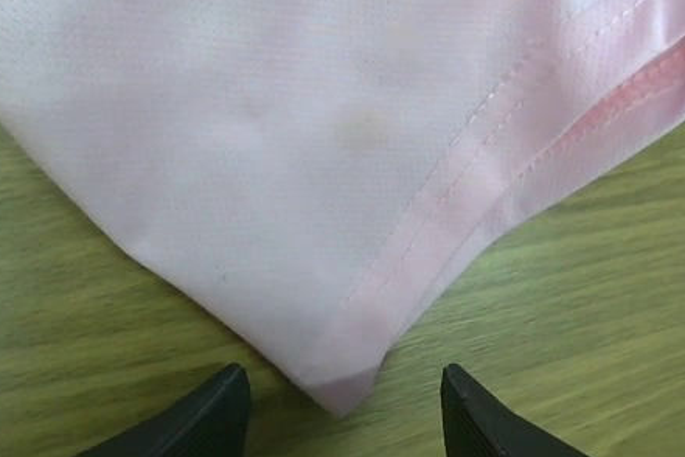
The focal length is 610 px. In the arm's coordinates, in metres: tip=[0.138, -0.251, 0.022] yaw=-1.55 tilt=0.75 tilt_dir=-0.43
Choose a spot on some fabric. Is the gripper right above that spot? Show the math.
Fabric: at (302, 117)
Going straight down, the gripper lands at: (330, 372)
Offset right in the picture ≈ -0.006 m
Offset up in the picture ≈ 0.063 m
Picture right, in the arm's axes = (cos(yaw), sin(yaw)) = (cos(-1.55), sin(-1.55)) = (0.021, -1.000)
Picture up, in the arm's axes = (-sin(yaw), cos(yaw)) = (1.000, 0.021)
Move = offset right × picture right + offset up × picture up = -0.006 × (0.021, -1.000) + 0.063 × (1.000, 0.021) = (0.063, 0.007) m
Target = tip + move = (0.138, -0.251) + (0.063, 0.007) = (0.201, -0.244) m
Distance to move = √(0.063² + 0.007²) = 0.063 m
Lined up (within 0.02 m)? 0.063 ≥ 0.02, so no
